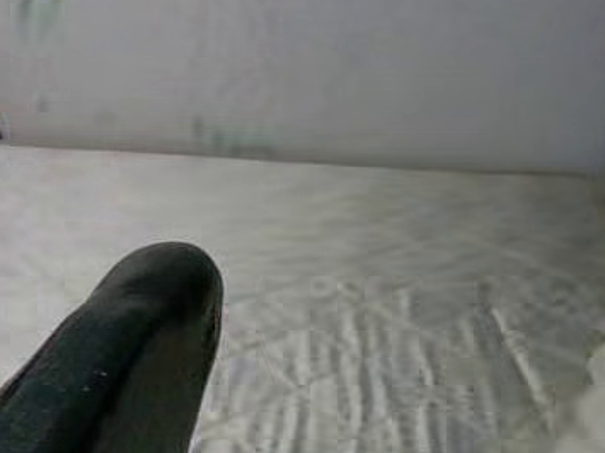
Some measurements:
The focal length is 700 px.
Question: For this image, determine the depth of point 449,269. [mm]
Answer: 984 mm.

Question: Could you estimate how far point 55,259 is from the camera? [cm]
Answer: 100.8 cm.

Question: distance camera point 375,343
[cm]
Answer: 82.0 cm.

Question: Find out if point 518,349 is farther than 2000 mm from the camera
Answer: No.

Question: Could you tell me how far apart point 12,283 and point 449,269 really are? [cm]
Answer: 58.4 cm.

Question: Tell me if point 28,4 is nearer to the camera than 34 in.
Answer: No.

